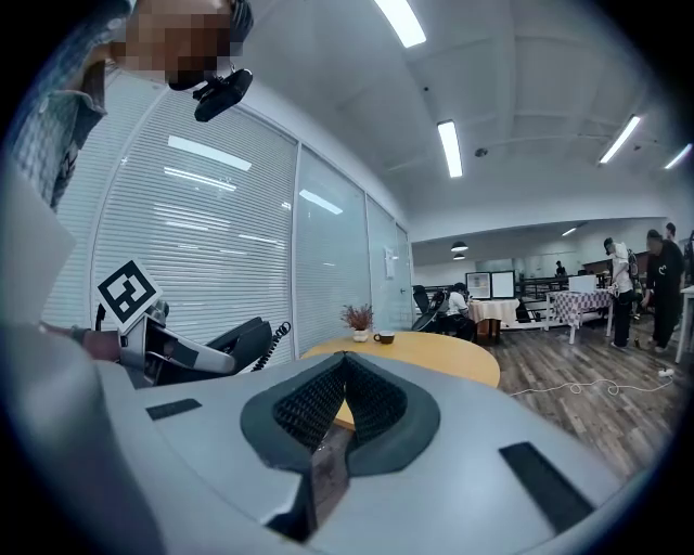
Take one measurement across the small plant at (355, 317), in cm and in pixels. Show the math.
Physical size ~ 21.4 cm
Edge pixels: (341, 317), (372, 317)
Size in pixels = 372 - 341 = 31 px
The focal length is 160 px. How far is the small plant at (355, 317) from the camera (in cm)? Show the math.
Distance from the camera = focal length * physical size / size in pixels = 160 * 21.4 / 31 = 110.5 cm
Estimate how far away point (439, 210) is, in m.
3.290
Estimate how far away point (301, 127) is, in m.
1.175
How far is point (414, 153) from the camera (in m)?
2.539
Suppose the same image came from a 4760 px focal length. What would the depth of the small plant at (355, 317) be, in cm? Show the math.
Distance from the camera = focal length * physical size / size in pixels = 4760 * 21.4 / 31 = 3285.9 cm
